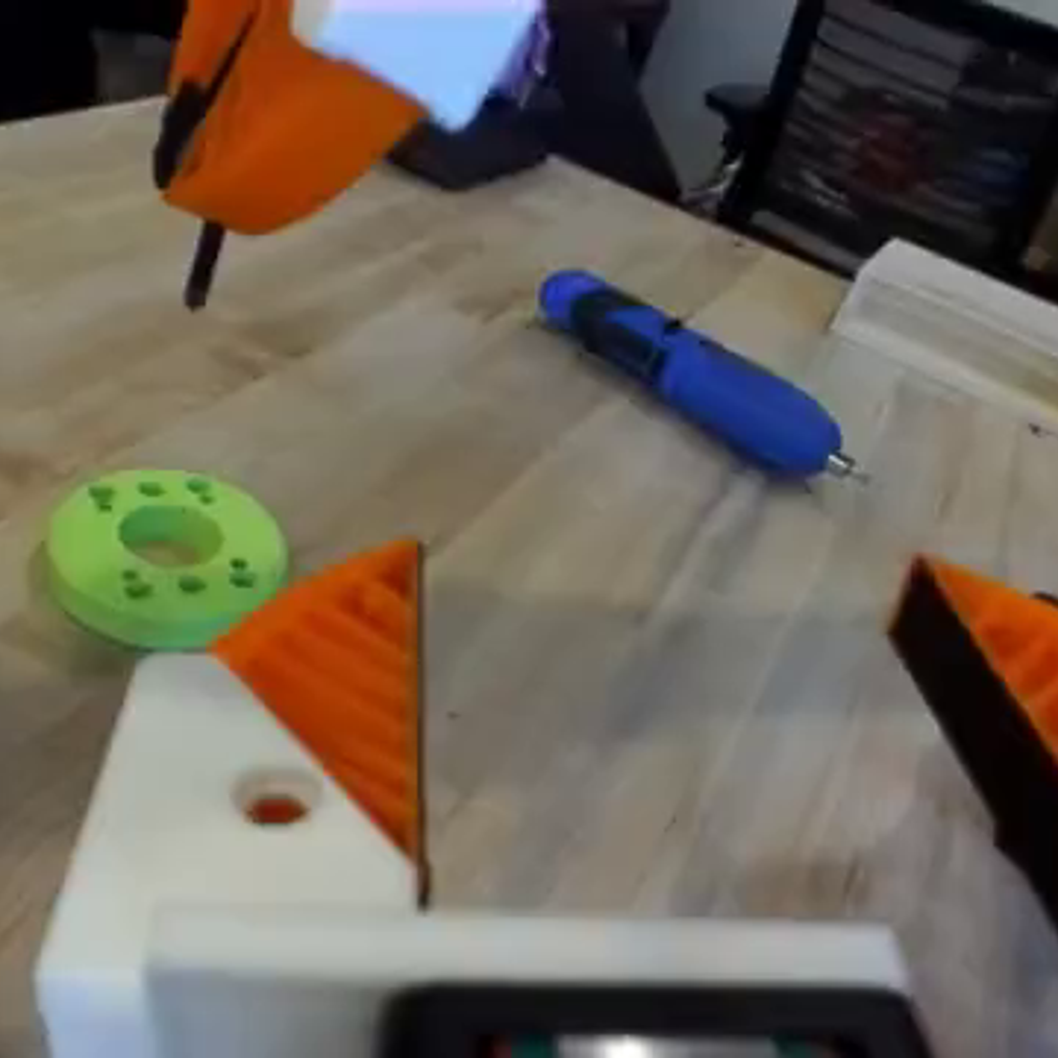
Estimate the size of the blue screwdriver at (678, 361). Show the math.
Real size ≈ 21.5 cm
Opposite edges: (551, 278), (851, 474)
Apparent size = √((851 − 551)² + (474 − 278)²) = 358 px
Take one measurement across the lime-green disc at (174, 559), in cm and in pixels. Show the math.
Real size ≈ 8.6 cm
Opposite edges: (48, 559), (286, 559)
Apparent size = 286 − 48 = 238 px
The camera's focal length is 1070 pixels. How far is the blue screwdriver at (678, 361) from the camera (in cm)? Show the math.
Distance = focal length × real size ÷ apparent size = 1070 × 21.5 ÷ 358 = 64.3 cm
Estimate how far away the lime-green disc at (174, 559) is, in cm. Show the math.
Distance = focal length × real size ÷ apparent size = 1070 × 8.6 ÷ 238 = 38.7 cm
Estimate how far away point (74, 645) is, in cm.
37.7
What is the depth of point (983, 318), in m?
0.758
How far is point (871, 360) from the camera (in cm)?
77.4
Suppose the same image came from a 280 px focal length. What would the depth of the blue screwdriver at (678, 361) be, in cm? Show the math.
Distance = focal length × real size ÷ apparent size = 280 × 21.5 ÷ 358 = 16.8 cm
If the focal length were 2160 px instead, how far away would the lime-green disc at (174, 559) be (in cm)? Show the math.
Distance = focal length × real size ÷ apparent size = 2160 × 8.6 ÷ 238 = 78.1 cm
